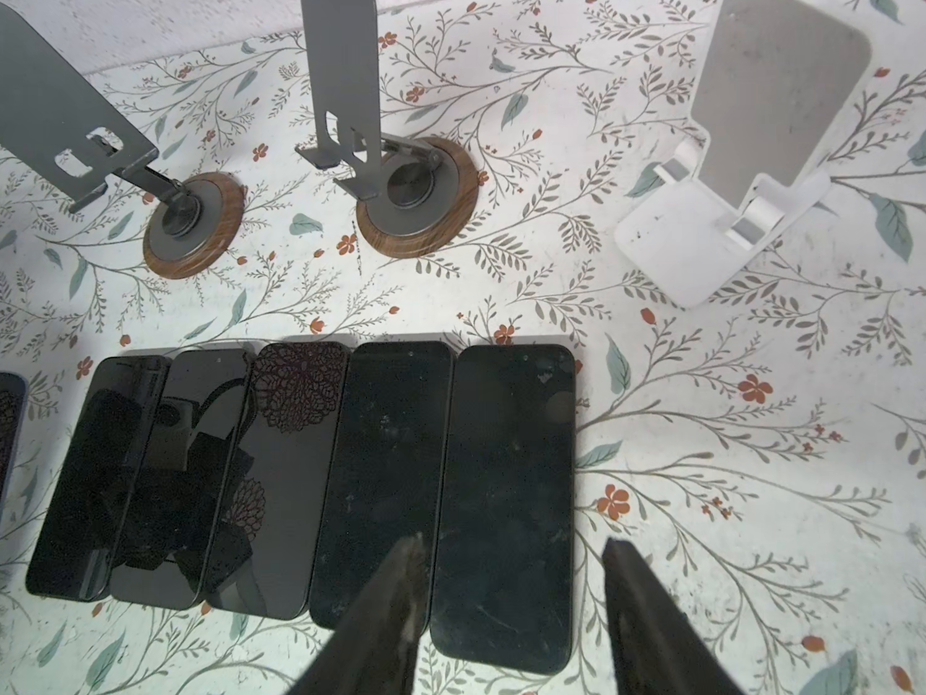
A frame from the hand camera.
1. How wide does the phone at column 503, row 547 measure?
7 cm
